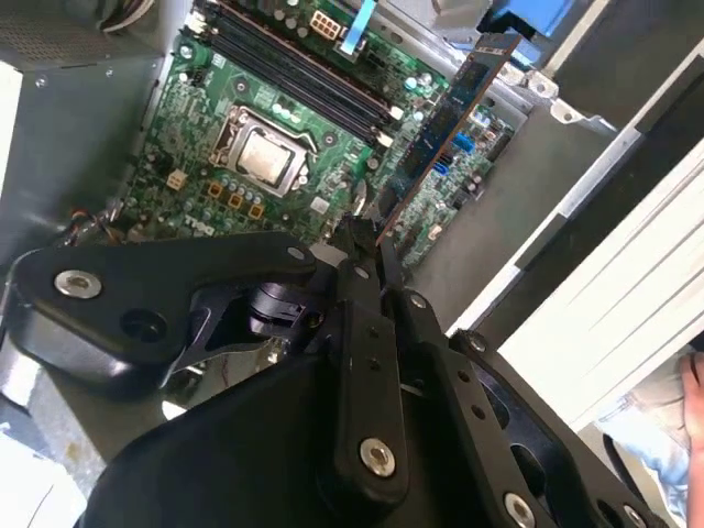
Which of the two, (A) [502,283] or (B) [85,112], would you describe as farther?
(B) [85,112]

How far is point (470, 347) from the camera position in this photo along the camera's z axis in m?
0.112

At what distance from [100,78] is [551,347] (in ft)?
1.470

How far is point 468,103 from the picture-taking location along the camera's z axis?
0.462 ft

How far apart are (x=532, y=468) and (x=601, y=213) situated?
0.144 meters

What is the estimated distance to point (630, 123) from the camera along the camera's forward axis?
0.180 m

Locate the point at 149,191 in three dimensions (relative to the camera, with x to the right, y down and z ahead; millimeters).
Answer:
(-169, -60, 363)

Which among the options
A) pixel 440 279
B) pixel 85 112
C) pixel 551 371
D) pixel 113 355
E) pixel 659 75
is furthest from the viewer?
pixel 551 371

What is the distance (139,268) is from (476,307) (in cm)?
18.3

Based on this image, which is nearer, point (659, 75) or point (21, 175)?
point (659, 75)

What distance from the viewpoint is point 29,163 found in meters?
0.224

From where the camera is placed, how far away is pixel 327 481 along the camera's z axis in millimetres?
60

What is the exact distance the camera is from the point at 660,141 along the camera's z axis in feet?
0.589

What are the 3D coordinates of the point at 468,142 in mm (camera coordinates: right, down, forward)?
(90, -92, 332)

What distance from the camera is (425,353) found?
0.321 feet

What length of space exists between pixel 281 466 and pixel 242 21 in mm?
303

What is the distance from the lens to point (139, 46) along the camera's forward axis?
306 millimetres

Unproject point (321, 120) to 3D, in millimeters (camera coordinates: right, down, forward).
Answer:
(-22, -109, 332)

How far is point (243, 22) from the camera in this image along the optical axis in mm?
290

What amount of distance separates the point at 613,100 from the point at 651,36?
49mm

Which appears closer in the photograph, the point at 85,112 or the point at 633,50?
the point at 633,50

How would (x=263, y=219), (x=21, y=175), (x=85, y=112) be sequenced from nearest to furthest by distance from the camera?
(x=21, y=175)
(x=85, y=112)
(x=263, y=219)

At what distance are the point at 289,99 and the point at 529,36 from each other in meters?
0.192
